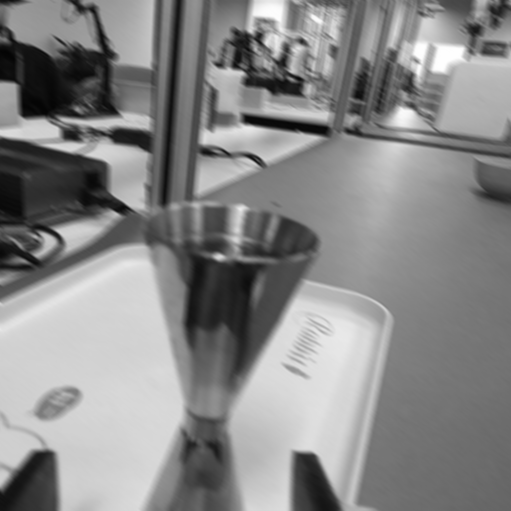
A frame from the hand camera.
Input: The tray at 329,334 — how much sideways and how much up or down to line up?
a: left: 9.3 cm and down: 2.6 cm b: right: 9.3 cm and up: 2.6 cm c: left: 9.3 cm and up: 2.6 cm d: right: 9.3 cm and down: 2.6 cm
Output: b
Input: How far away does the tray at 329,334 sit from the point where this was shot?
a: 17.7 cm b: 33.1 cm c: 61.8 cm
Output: b
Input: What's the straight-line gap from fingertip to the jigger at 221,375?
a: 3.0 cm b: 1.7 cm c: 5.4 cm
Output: c
